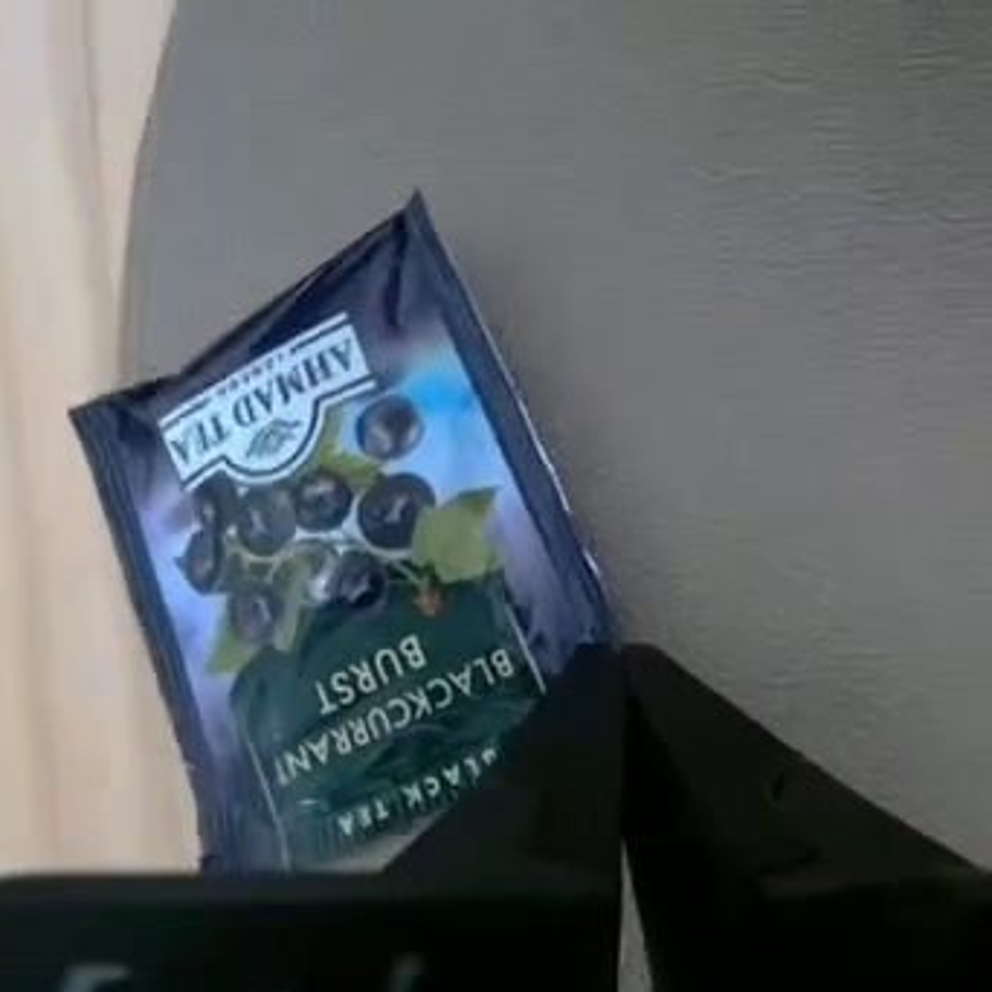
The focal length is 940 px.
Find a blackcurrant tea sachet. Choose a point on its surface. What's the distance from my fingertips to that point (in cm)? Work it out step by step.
Where the fingertips would meet: at (622, 694), depth ≈ 11.0 cm
Blackcurrant tea sachet: at (369, 598), depth ≈ 11.7 cm
Ahead = object depth − fingertip depth = 11.7 − 11.0 = 0.7 cm
Right of the fingertips ≈ -3.1 cm
Down from the fingertips ≈ -1.0 cm
Straight-line distance = √(ahead² + right² + down²) = √(0.7² + (-3.1)² + (-1.0)²) = 3.3 cm
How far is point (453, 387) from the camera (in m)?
0.120
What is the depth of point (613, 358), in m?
0.125
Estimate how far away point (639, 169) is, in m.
0.130
